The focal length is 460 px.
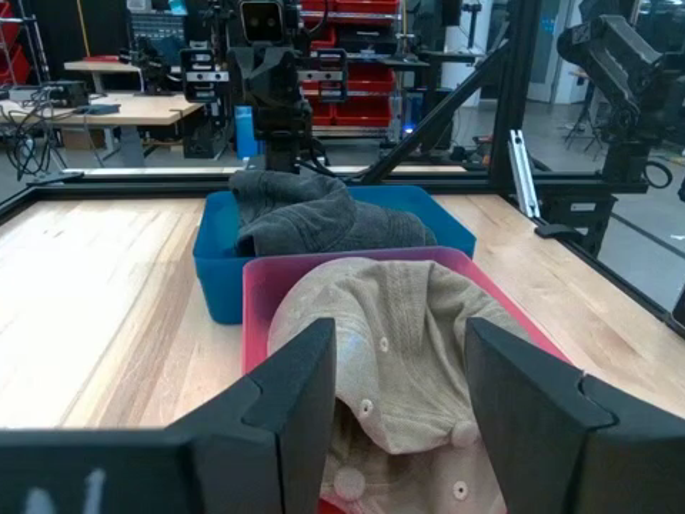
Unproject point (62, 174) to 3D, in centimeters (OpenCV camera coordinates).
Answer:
(-46.7, -13.7, 78.5)

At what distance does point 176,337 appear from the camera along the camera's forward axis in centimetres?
40.0

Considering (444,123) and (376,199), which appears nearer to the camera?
(376,199)

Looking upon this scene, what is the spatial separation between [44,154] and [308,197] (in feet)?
6.229

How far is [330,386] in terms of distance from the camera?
9.3cm

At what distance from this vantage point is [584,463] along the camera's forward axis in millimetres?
57

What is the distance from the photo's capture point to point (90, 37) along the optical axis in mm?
4470

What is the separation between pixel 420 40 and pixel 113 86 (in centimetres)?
284.6

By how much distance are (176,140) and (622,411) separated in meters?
2.355

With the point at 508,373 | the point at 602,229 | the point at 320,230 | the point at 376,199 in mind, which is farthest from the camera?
the point at 602,229

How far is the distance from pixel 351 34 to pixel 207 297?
481.6 centimetres

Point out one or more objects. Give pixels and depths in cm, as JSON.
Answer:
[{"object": "tan hat", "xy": [393, 357], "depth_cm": 26.5}]

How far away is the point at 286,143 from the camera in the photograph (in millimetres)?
694

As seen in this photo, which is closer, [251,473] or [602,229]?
[251,473]

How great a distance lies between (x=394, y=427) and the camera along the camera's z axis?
213 millimetres

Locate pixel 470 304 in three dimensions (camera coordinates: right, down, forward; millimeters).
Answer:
(83, 31, 298)

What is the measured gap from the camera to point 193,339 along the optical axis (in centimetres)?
39.9

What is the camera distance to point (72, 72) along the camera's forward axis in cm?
431.8
